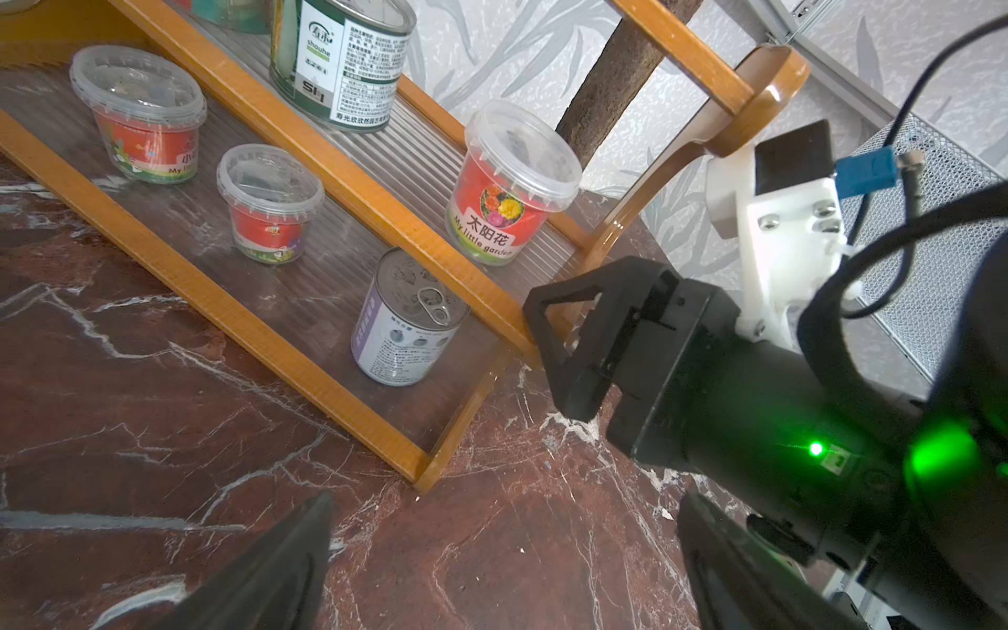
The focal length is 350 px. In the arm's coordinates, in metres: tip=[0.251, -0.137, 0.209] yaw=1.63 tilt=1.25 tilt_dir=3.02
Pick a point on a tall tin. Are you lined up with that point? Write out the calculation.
Tall tin: at (337, 60)
Spot straight below the gripper: (351, 592)
Error right in the image ≈ -0.102 m
Error up in the image ≈ 0.200 m
Image right, in the arm's axes = (cos(yaw), sin(yaw)) = (cos(1.63), sin(1.63)) = (-0.059, 0.998)
Image up, in the arm's axes = (-sin(yaw), cos(yaw)) = (-0.998, -0.059)
Move = error right × image right + error up × image up = -0.102 × (-0.059, 0.998) + 0.200 × (-0.998, -0.059) = (-0.194, -0.114) m
New position = tip + move = (0.251, -0.137) + (-0.194, -0.114) = (0.057, -0.251) m
Length of the move = √((-0.194)² + (-0.114)²) = 0.225 m
Lined up (within 0.02 m)? 0.225 ≥ 0.02, so no
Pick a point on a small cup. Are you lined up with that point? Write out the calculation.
Small cup: at (271, 191)
Spot straight below the gripper: (351, 592)
Error right in the image ≈ -0.136 m
Error up in the image ≈ 0.217 m
Image right, in the arm's axes = (cos(yaw), sin(yaw)) = (cos(1.63), sin(1.63)) = (-0.059, 0.998)
Image up, in the arm's axes = (-sin(yaw), cos(yaw)) = (-0.998, -0.059)
Move = error right × image right + error up × image up = -0.136 × (-0.059, 0.998) + 0.217 × (-0.998, -0.059) = (-0.209, -0.149) m
New position = tip + move = (0.251, -0.137) + (-0.209, -0.149) = (0.042, -0.286) m
Length of the move = √((-0.209)² + (-0.149)²) = 0.257 m
Lined up (within 0.02 m)? 0.257 ≥ 0.02, so no
